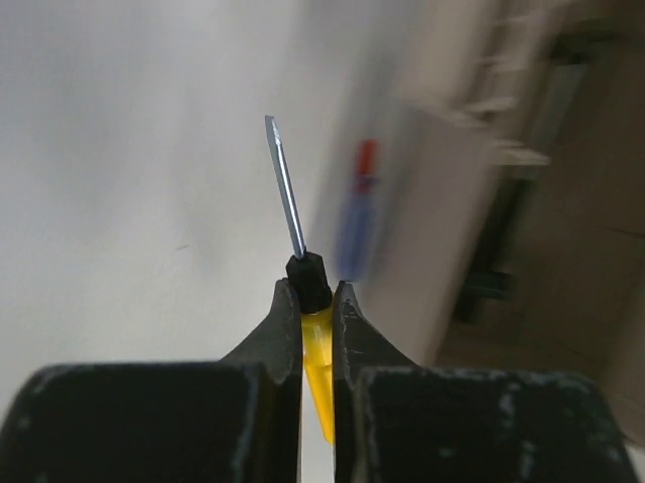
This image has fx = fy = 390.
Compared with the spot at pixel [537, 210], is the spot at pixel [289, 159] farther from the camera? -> no
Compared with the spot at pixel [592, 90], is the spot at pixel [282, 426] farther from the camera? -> no
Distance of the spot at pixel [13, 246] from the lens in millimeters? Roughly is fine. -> 236 mm
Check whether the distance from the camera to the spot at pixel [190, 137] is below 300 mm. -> yes
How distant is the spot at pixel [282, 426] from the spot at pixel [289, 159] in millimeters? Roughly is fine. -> 242 mm
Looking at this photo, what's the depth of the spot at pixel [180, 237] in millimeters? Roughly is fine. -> 266 mm
